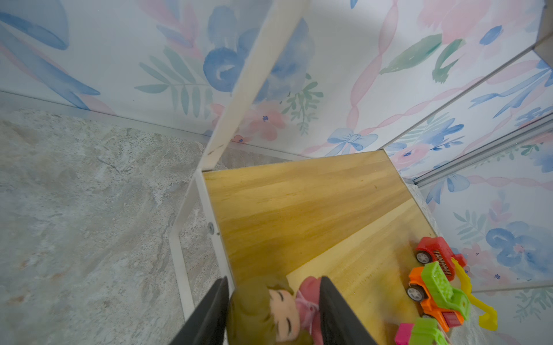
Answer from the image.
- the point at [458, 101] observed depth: 42.6 centimeters
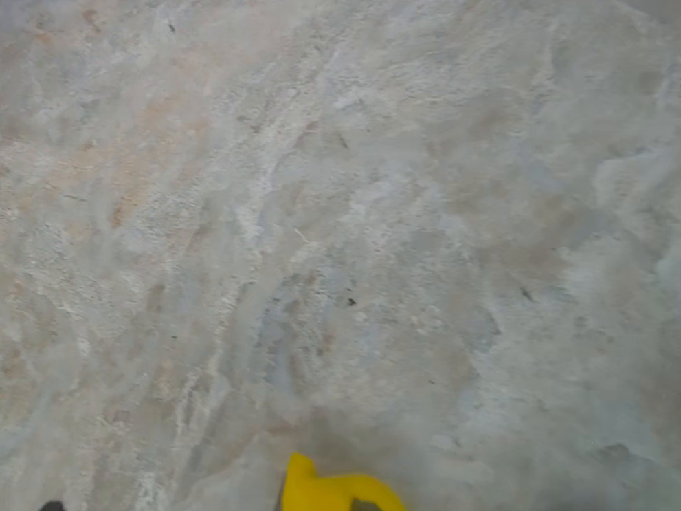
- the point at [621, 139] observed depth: 28.1 centimeters
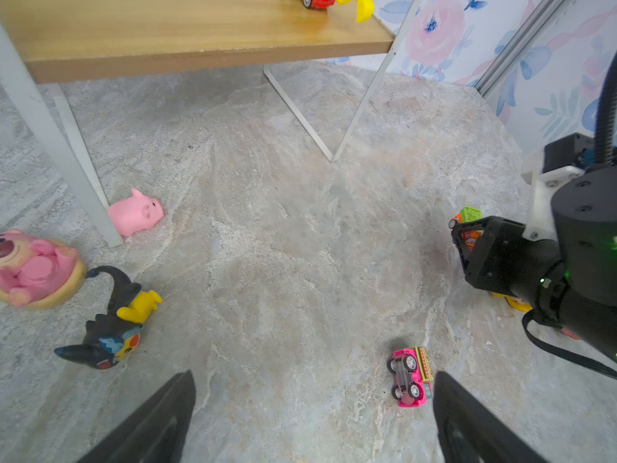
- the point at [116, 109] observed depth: 32.7 centimeters
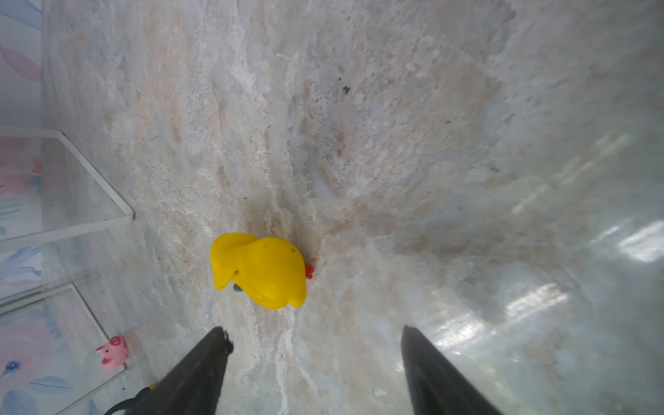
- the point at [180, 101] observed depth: 18.7 centimeters
